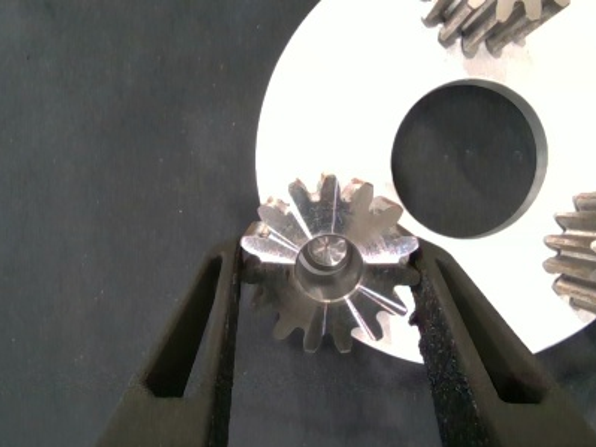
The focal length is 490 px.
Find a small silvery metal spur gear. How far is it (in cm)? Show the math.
Location: (329, 244)
Endpoints: (256, 291), (404, 233)
Apparent size = sqrt((404 - 256)^2 + (291 - 233)^2) = 159 px
True size: about 3.8 cm
Depth = focal length * true size / apparent size = 490 * 3.8 / 159 = 11.7 cm
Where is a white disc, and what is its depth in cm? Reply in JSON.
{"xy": [587, 79], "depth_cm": 15.2}
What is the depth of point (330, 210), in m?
0.11
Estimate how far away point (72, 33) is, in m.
0.16
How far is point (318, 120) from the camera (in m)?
0.15
